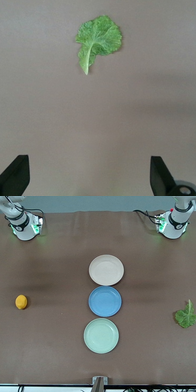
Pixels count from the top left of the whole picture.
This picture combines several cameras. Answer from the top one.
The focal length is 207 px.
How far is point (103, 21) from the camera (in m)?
0.589
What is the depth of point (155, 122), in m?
0.654
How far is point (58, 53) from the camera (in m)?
0.620
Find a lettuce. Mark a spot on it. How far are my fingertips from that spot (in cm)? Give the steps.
Where the fingertips would meet: at (89, 167), depth ≈ 16.4 cm
Lettuce: at (98, 41), depth ≈ 59.0 cm
Forward = object depth − fingertip depth = 59.0 − 16.4 = 42.6 cm
Right of the fingertips ≈ -0.3 cm
Down from the fingertips ≈ -20.0 cm
Straight-line distance = √(forward² + right² + down²) = √(42.6² + (-0.3)² + (-20.0)²) = 47.1 cm
